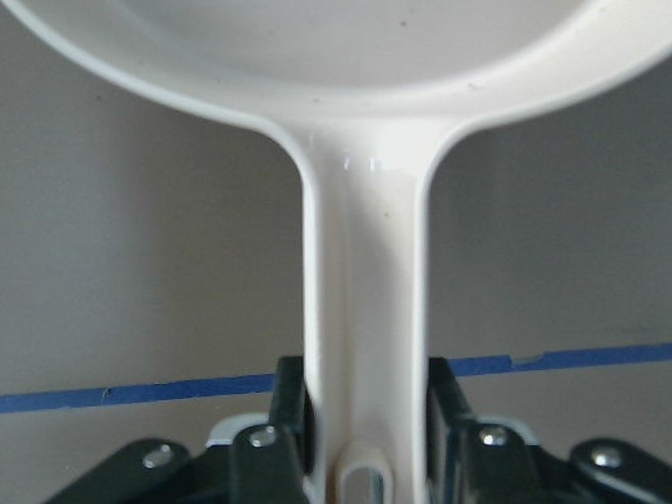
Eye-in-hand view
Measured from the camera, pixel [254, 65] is 18.7 centimeters away.
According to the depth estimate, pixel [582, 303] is 27.6 centimeters from the camera.
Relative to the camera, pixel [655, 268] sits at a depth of 27.5 centimeters.
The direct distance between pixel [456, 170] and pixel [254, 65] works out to 10.6 centimeters.
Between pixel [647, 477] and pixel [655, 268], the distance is 20.5 centimeters.
